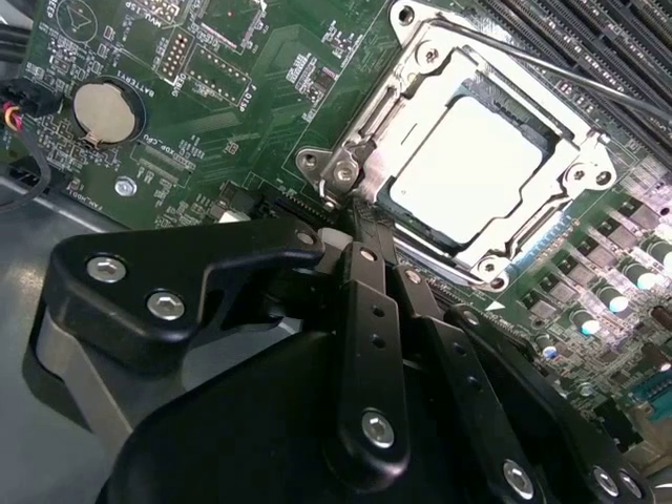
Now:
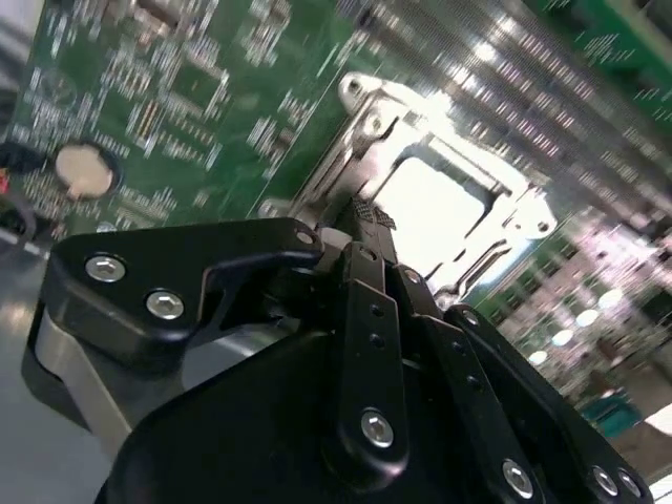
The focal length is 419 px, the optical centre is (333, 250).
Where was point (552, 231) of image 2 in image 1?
[614, 183]
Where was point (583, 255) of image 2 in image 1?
[645, 211]
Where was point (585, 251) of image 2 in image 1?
[648, 206]
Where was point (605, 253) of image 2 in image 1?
[669, 209]
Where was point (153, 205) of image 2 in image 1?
[179, 154]
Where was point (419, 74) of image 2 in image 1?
[479, 1]
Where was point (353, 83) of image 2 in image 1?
[405, 10]
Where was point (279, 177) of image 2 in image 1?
[320, 121]
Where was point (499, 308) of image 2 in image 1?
[550, 271]
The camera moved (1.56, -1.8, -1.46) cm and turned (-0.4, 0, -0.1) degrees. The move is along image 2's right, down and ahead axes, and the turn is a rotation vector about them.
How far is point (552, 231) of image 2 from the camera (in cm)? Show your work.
In image 1: (614, 183)
Lens distortion: small
With the camera's turn undone = (614, 183) rotated by (0.4, 0, 0.1) degrees = (614, 180)
Disparity in x = 614 - 552 = 62 px
Pixels from centre = 614 - 333 = 281 px
Depth = (focal length · move right - pixels from centre · move ahead) / disparity = (419 · 1.56 - 281 · (-1.46)) / 62 = (653.64 - (-410.26)) / 62 = 1063.9 / 62 = 17.2 cm
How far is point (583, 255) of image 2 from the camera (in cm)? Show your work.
In image 1: (645, 211)
Lens distortion: small
With the camera's turn undone = (645, 211) rotated by (0.4, 0, 0.1) degrees = (645, 209)
Disparity in x = 645 - 583 = 62 px
Pixels from centre = 645 - 333 = 312 px
Depth = (focal length · move right - pixels from centre · move ahead) / disparity = (419 · 1.56 - 312 · (-1.46)) / 62 = (653.64 - (-455.52)) / 62 = 1109.16 / 62 = 17.9 cm
